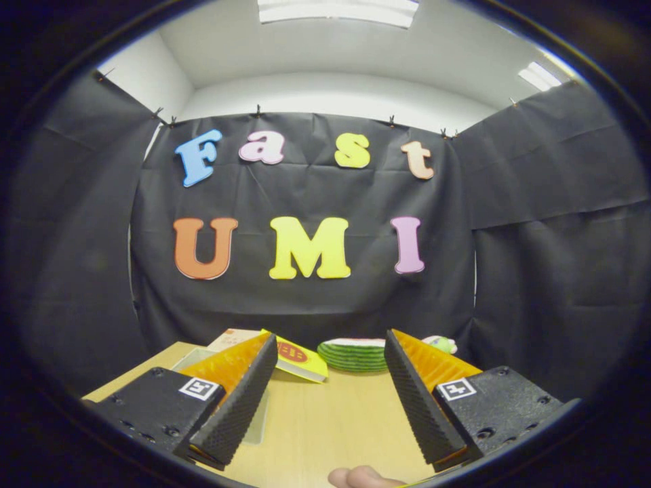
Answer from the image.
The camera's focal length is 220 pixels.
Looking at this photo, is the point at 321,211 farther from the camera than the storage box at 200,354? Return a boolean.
True

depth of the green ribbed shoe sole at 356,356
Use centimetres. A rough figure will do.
62 centimeters.

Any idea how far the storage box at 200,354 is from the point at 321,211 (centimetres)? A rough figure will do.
85 centimeters.

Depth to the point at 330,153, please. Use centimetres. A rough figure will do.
111 centimeters.

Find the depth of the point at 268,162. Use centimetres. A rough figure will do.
106 centimeters.

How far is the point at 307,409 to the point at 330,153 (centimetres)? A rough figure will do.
127 centimeters.

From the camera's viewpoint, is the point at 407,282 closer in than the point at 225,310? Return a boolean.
False

